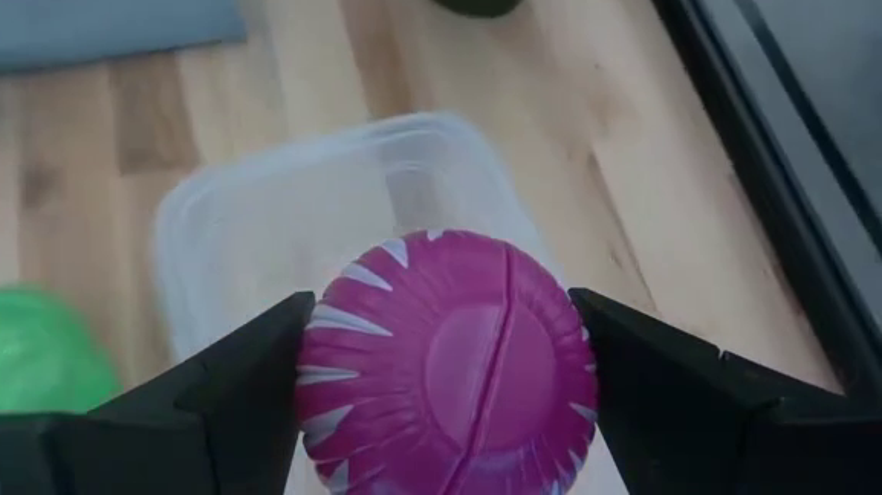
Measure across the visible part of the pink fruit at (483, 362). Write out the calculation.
Physical size: about 5.0 cm
Edge pixels: (300, 362), (593, 362)
Apparent size = 593 - 300 = 293 px
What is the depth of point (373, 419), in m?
0.076
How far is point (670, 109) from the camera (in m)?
0.325
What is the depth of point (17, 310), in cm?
17.9
